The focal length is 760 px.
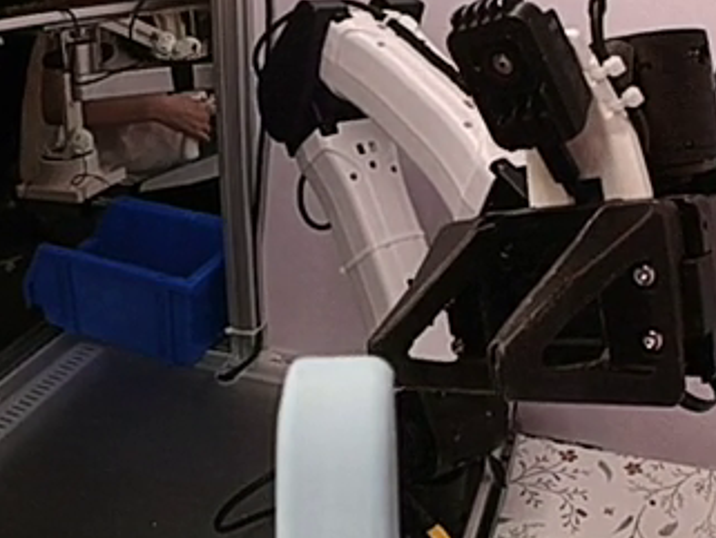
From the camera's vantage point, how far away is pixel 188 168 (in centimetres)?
100.1

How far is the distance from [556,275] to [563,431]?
596mm

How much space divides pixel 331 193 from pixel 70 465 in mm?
356

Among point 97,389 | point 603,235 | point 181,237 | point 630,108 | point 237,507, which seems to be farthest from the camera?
point 181,237

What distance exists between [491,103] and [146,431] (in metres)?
0.560

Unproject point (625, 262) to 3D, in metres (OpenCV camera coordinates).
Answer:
(0.080, -0.003, 0.218)

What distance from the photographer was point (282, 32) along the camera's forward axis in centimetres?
52.3

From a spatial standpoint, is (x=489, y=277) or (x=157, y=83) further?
(x=157, y=83)

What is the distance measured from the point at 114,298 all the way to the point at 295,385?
77.0cm

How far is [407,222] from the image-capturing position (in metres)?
0.537

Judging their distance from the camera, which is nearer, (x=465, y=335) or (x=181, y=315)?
(x=465, y=335)

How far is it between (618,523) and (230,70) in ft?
1.774

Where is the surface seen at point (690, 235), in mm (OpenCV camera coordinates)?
(110, -12, 236)

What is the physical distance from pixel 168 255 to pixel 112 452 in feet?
0.993

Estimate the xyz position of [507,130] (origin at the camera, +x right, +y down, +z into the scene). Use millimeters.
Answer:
(51, -48, 255)

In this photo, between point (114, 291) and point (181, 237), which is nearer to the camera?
point (114, 291)

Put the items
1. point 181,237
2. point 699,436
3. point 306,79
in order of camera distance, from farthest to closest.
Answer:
point 181,237, point 699,436, point 306,79

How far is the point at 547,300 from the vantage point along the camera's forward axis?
206 millimetres

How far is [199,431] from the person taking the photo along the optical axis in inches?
27.84

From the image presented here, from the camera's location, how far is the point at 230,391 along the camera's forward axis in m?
0.775

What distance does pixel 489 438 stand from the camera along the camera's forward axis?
1.722 ft

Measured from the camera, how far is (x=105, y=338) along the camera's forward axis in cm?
84.2

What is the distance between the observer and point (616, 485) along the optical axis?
0.638 meters
